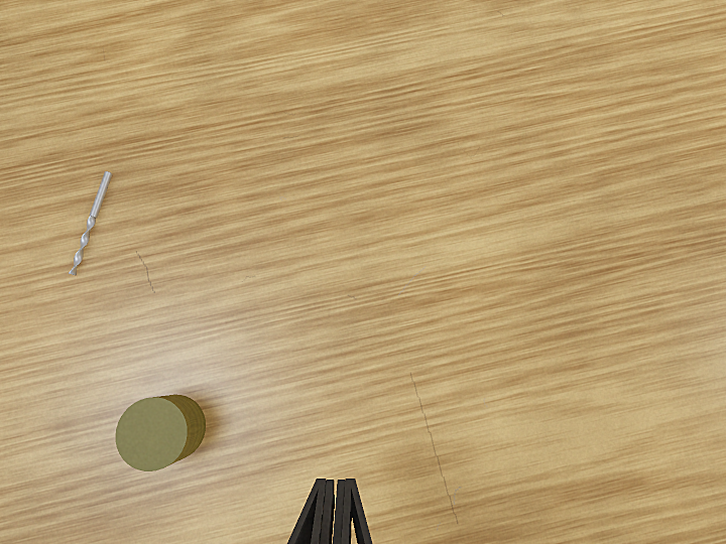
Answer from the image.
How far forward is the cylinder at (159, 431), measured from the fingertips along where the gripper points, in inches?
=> About 1.8 in along the axis.
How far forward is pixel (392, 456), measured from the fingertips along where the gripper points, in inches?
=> About 2.5 in along the axis.
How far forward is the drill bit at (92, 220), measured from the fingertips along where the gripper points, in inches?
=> About 4.2 in along the axis.
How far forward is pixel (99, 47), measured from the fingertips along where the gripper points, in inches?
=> About 5.9 in along the axis.
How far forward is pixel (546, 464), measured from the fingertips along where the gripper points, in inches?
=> About 2.5 in along the axis.
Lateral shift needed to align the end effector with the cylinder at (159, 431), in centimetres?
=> From here, 7.2 cm left.
